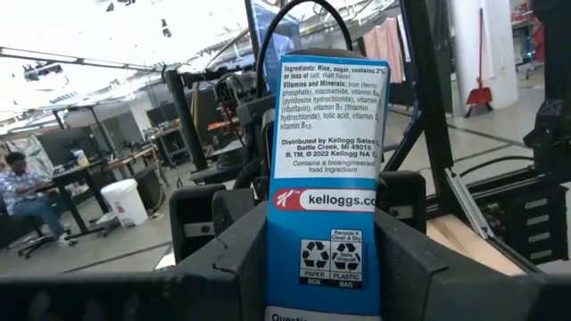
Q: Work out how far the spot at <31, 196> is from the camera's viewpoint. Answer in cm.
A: 377.8cm
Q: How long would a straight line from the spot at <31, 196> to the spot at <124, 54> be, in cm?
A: 244.9cm
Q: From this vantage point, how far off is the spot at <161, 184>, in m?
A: 4.838m
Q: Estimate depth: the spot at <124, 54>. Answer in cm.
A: 459.1cm
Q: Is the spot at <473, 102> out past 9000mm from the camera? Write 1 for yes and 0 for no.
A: 0
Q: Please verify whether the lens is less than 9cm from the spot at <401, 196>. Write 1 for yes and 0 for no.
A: 0
